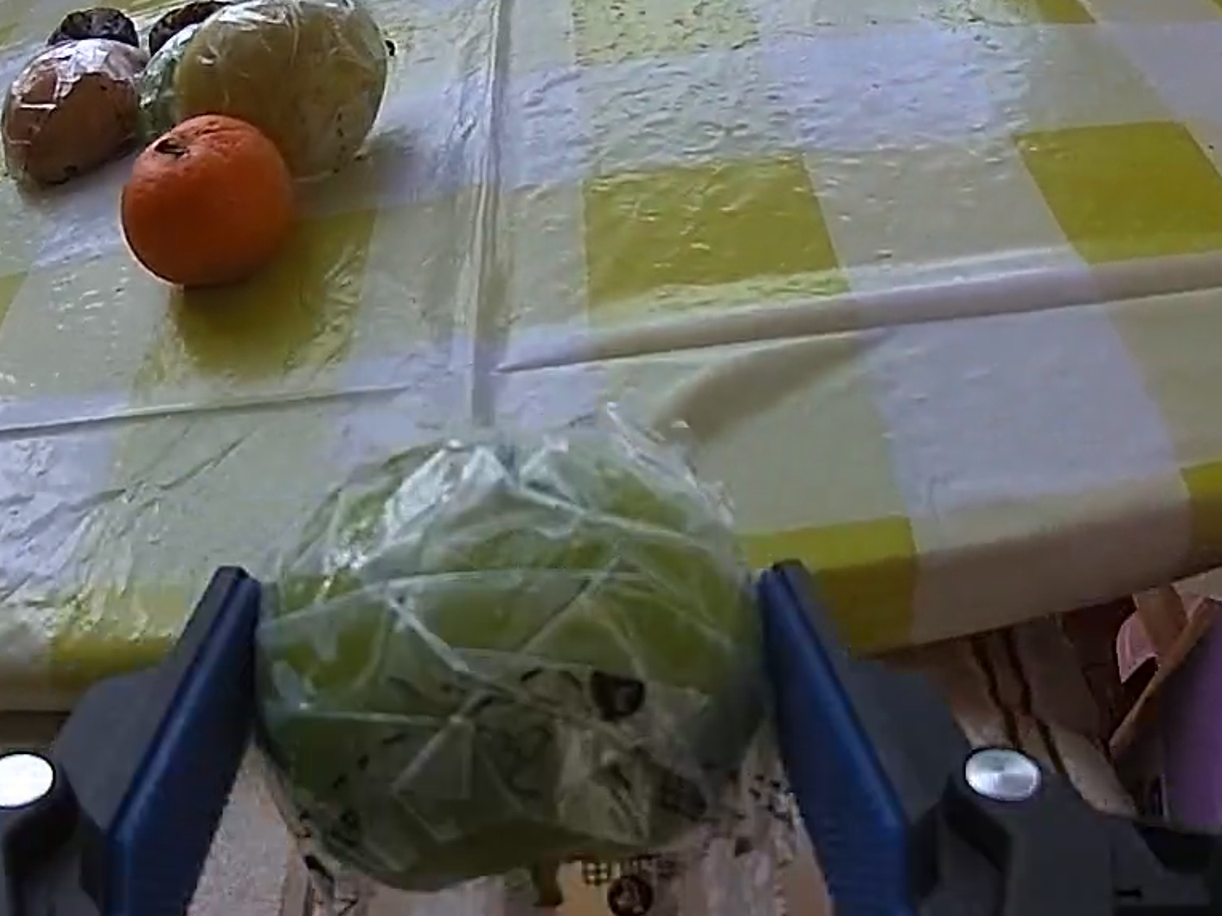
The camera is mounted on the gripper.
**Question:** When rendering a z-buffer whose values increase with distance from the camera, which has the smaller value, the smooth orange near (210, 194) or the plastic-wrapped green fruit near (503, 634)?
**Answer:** the plastic-wrapped green fruit

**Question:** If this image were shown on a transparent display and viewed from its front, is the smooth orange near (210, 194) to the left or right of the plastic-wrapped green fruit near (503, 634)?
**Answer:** left

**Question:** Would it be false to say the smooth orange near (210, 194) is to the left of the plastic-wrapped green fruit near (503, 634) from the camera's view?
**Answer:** no

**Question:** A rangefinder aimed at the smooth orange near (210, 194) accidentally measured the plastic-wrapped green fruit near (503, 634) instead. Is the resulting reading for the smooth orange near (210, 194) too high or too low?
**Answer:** too low

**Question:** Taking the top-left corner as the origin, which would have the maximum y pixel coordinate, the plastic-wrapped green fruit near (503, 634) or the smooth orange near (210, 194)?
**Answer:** the plastic-wrapped green fruit

